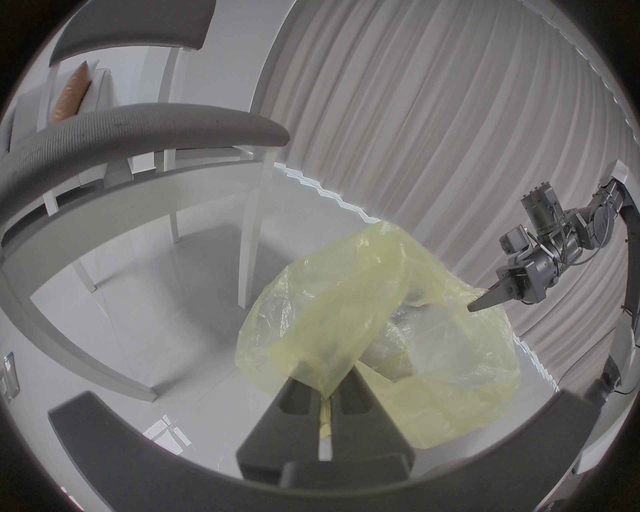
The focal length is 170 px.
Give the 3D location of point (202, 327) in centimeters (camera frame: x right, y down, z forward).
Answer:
(-30.0, 17.9, 37.0)

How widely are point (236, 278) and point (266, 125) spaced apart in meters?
0.466

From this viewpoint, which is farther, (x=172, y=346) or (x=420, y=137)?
(x=420, y=137)

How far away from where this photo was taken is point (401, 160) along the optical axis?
1047mm

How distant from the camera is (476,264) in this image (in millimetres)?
1003

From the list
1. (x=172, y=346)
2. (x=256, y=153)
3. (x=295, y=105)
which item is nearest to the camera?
(x=256, y=153)

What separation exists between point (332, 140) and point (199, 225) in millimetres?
1227

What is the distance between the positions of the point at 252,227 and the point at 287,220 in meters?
0.623

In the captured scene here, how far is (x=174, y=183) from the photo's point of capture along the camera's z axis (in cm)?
11.7

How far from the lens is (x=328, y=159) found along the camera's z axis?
134.7 centimetres

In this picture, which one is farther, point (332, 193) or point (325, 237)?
point (332, 193)

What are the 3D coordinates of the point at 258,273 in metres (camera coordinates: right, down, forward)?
(-0.213, 0.057, 0.574)

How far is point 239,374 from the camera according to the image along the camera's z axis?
12.80 inches

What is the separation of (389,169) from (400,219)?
1.240 ft

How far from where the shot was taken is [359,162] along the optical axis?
1.207 meters

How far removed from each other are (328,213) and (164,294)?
1.009 m

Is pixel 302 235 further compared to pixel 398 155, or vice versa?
pixel 398 155

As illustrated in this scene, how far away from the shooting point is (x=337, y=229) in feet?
3.364

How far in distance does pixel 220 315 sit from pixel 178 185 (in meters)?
0.392

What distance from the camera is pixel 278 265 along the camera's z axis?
634 mm

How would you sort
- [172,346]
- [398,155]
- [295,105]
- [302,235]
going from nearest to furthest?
[172,346] → [302,235] → [398,155] → [295,105]

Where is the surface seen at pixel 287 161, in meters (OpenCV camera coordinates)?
(-0.312, -0.909, 1.495)

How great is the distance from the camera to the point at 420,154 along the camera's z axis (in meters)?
1.007
